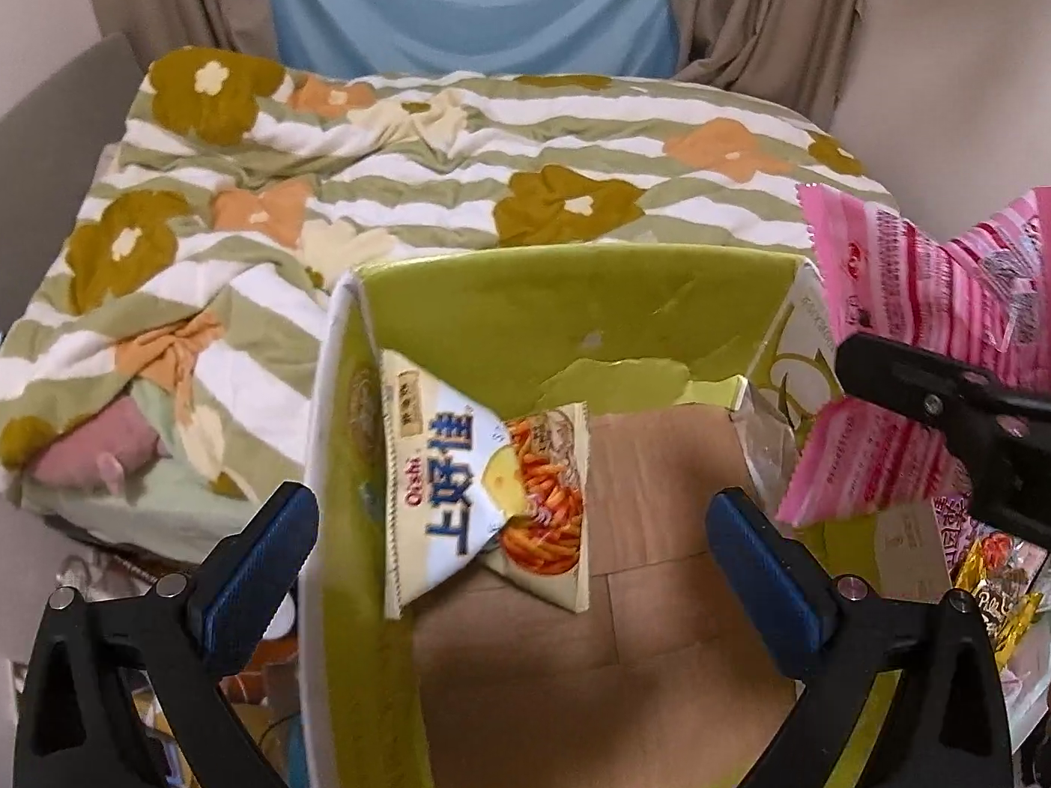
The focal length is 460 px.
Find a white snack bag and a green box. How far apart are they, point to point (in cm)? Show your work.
White snack bag: pixel (472, 490), depth ≈ 18.4 cm
Green box: pixel (577, 302), depth ≈ 23.2 cm
Difference across the image ≈ 9.6 cm
Depth difference = 23.2 - 18.4 = 4.8 cm
Straight-line distance = √(difference across the image² + depth difference²) = √(9.6² + 4.8²) = 10.7 cm
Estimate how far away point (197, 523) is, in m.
0.475
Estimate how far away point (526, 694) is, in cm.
19.7
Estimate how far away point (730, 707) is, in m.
0.186
